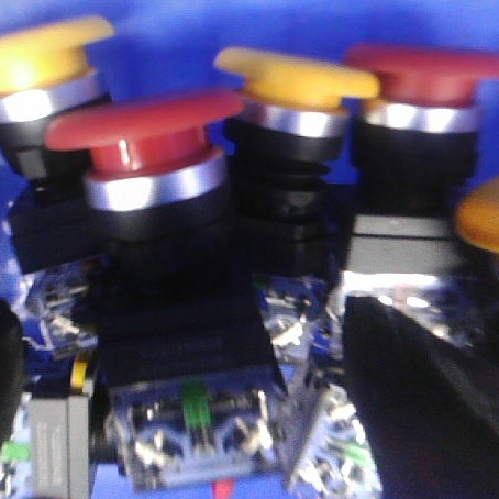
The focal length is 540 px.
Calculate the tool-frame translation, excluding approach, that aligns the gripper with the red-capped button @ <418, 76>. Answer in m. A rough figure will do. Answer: It's 0.05 meters right and 0.06 meters up.
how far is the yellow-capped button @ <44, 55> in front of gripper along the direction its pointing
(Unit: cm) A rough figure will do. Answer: Approx. 1 centimeter.
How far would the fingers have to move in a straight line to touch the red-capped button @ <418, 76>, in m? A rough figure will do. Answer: Something like 0.08 meters.
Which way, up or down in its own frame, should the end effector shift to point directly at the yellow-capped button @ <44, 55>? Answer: Shift up.
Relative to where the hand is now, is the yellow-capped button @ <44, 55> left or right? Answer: The answer is left.
